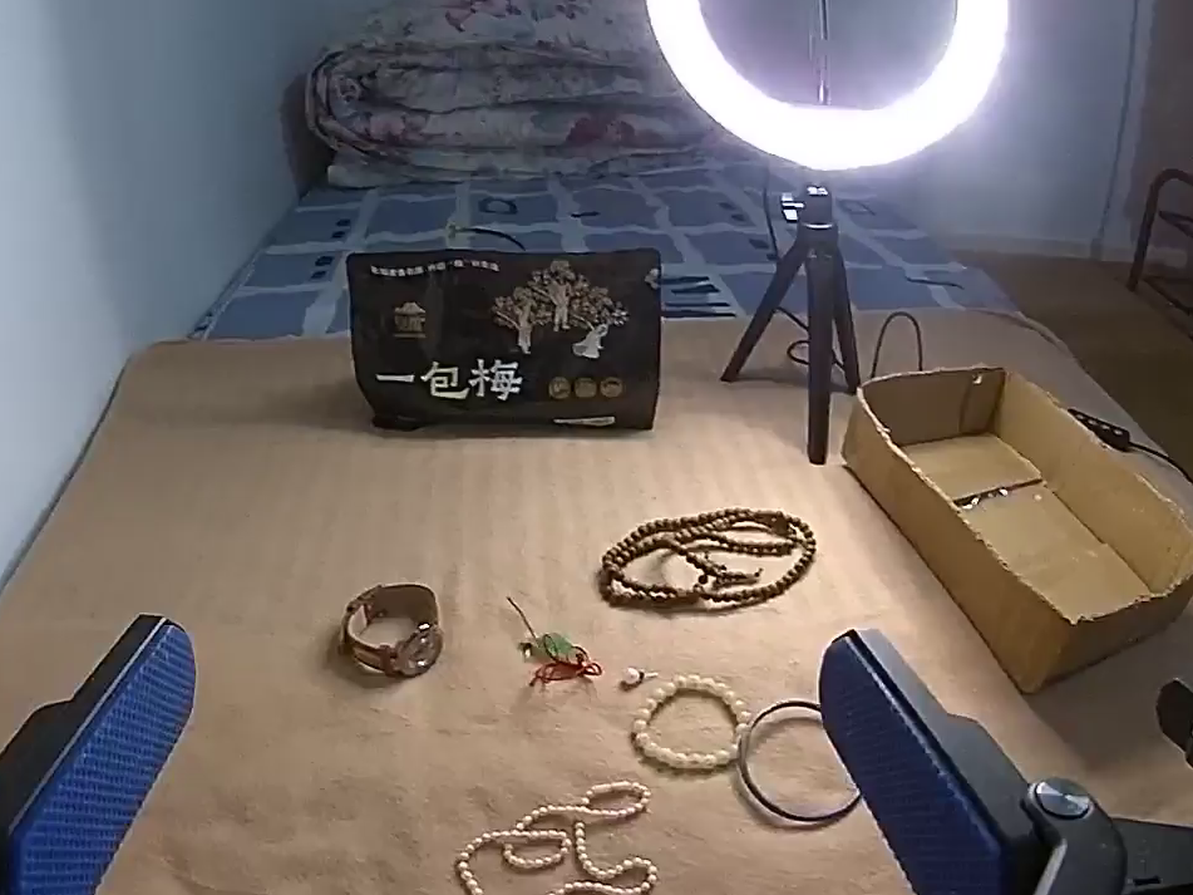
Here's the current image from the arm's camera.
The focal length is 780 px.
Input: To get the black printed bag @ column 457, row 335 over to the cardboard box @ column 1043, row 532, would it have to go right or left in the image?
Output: right
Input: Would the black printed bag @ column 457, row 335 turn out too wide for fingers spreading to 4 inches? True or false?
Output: true
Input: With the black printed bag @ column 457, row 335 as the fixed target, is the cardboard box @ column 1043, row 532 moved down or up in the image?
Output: up
